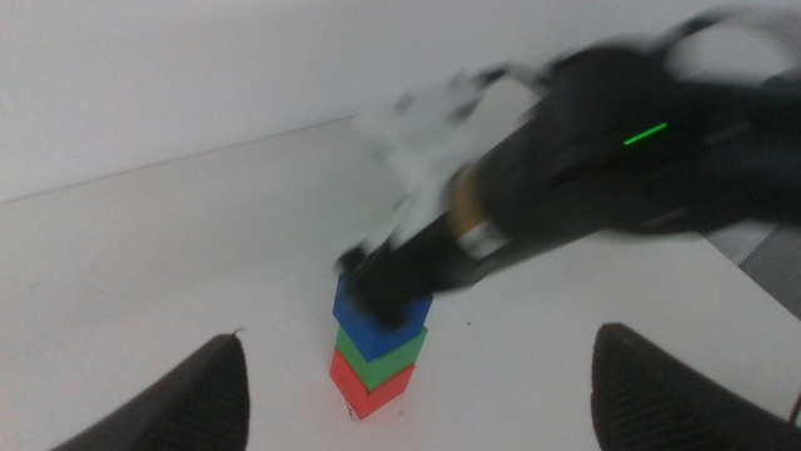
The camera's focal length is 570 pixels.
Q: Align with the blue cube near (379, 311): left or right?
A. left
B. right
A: A. left
